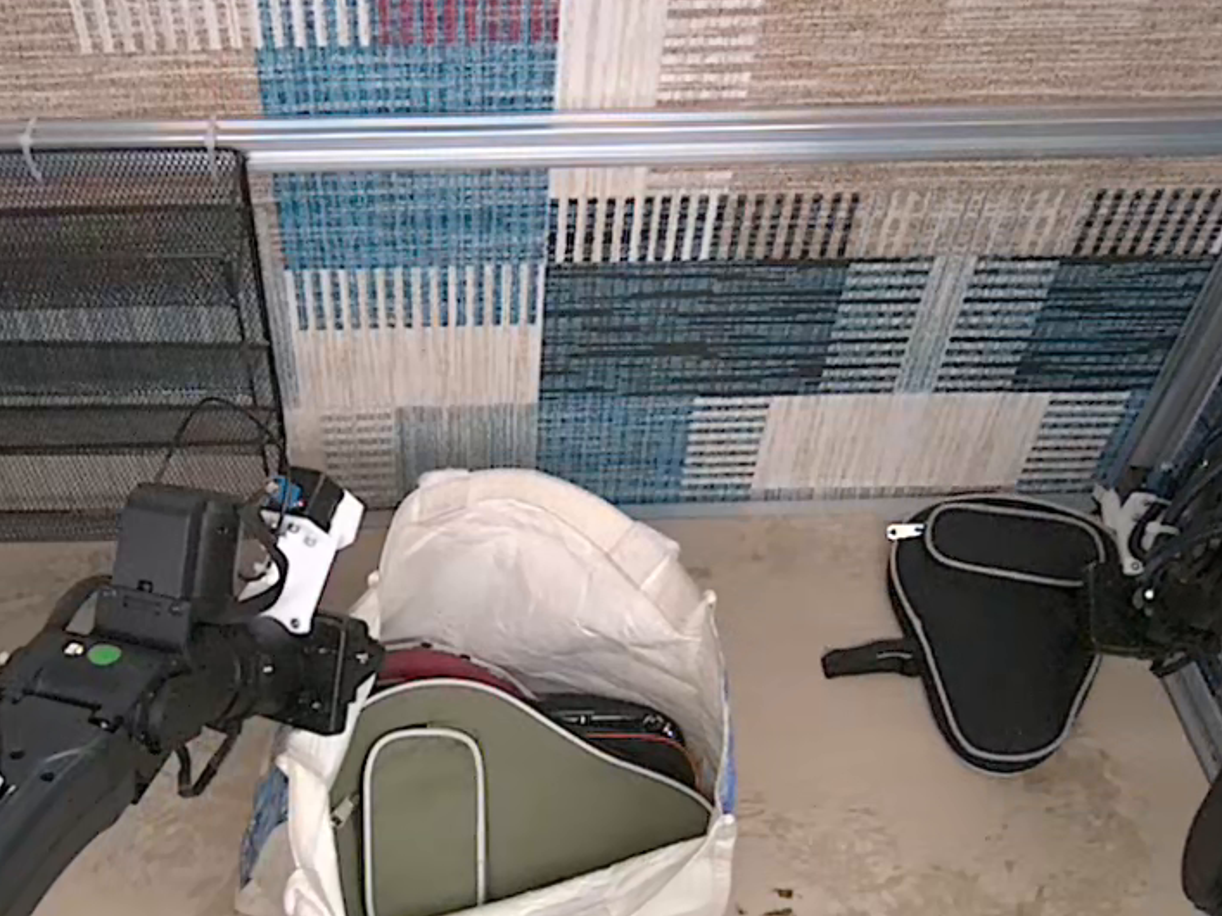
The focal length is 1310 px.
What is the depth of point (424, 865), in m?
0.86
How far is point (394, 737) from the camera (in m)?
0.87
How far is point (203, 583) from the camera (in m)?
0.67
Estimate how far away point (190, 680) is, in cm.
63.2
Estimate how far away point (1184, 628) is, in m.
0.94
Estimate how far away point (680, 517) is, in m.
1.27
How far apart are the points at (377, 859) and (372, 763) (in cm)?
6.3
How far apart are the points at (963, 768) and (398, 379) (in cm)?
57.4
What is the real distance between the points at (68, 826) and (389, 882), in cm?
32.9
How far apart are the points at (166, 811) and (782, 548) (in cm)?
60.5
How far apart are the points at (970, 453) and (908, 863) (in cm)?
44.4
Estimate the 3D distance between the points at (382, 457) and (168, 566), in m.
0.60
